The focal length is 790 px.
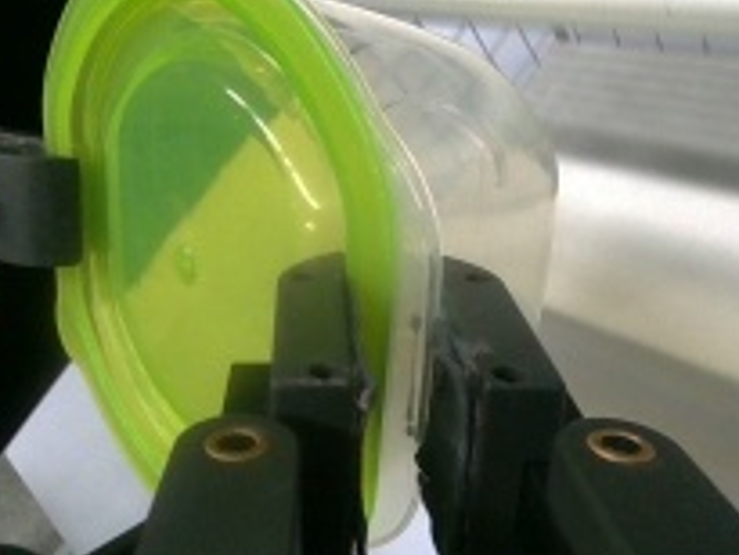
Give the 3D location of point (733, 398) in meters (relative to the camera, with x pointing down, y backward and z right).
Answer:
(0.047, -0.313, 0.139)

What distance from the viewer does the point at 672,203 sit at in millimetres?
359

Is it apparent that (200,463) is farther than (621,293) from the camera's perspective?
No

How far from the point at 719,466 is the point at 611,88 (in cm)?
20.3

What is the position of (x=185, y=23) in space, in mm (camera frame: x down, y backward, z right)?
(-39, -119, -28)

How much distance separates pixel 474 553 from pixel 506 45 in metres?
0.443

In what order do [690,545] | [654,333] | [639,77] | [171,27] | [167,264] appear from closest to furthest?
[690,545] → [171,27] → [167,264] → [654,333] → [639,77]

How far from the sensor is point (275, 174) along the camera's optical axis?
0.115 m

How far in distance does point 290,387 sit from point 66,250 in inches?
4.43

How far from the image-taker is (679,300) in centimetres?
33.3

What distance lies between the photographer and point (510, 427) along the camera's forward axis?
0.245 feet

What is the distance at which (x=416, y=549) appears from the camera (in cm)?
34.5

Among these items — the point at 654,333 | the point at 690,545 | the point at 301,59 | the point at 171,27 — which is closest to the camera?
the point at 690,545

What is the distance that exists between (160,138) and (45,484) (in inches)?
17.14

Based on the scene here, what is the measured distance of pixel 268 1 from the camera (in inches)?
3.73

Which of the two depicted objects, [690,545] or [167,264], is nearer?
[690,545]

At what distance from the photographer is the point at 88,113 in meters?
0.154

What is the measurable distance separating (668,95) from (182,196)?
0.320 metres

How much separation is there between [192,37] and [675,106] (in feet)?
1.062

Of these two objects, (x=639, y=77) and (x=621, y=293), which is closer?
(x=621, y=293)

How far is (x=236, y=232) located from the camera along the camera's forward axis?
5.09 inches

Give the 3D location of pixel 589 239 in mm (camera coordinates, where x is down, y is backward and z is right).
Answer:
(-17, -372, 100)

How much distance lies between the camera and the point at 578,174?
39.6 cm
